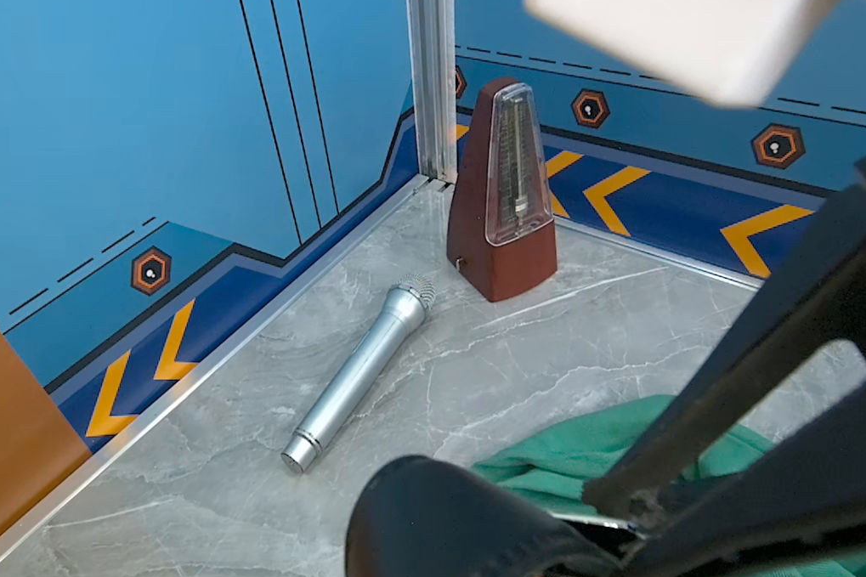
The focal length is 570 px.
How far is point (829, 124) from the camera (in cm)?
55.1
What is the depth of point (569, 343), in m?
0.581
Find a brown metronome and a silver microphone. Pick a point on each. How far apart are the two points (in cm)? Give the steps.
Brown metronome: at (502, 234), depth: about 60.0 cm
Silver microphone: at (411, 298), depth: about 59.2 cm
Offset in the image plane: about 11.5 cm
Depth offset = 60.0 - 59.2 = 0.8 cm
Total distance = sqrt(offset in the image plane^2 + depth offset^2) = sqrt(11.5^2 + 0.8^2) = 11.5 cm
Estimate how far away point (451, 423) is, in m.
0.532
